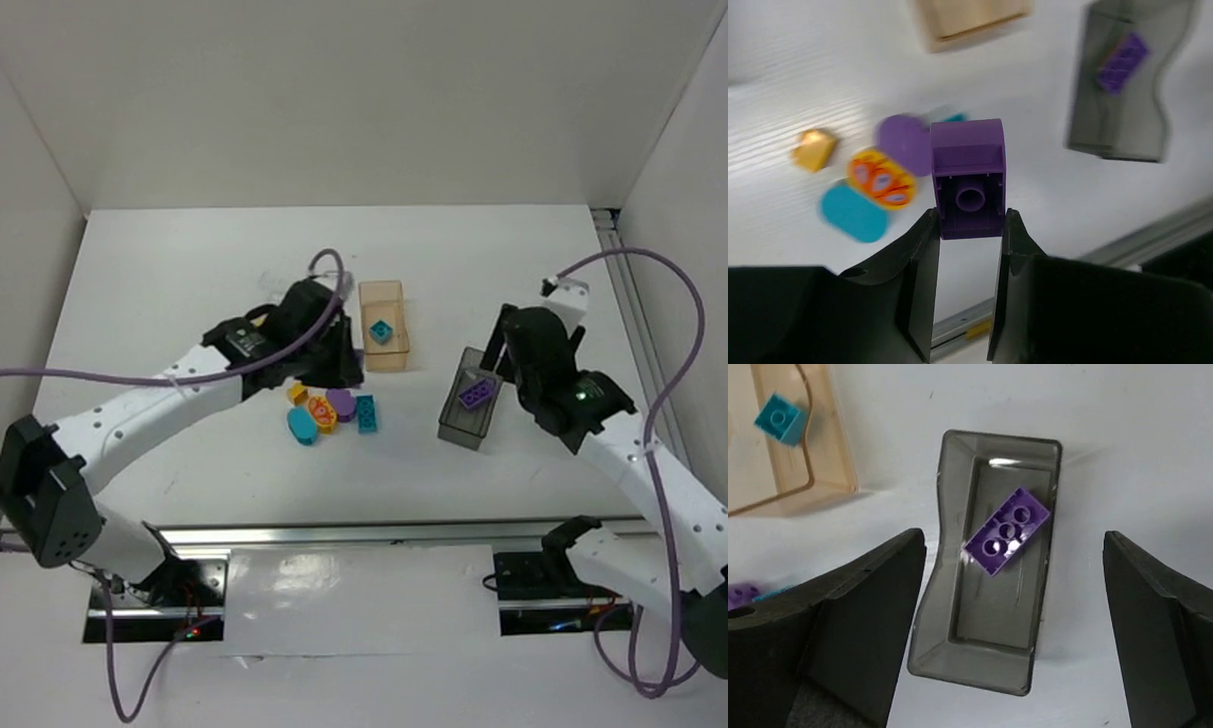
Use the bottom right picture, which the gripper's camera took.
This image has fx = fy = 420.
### I'm about to grab the dark grey box at (997, 438). How wide is it?
3.3 inches

### How far apart, point to point, are the flat purple brick at (1008, 532) and the dark grey box at (997, 438)?
2.9 inches

### Longest side of the dark grey box at (997, 438) — how long?
6.2 inches

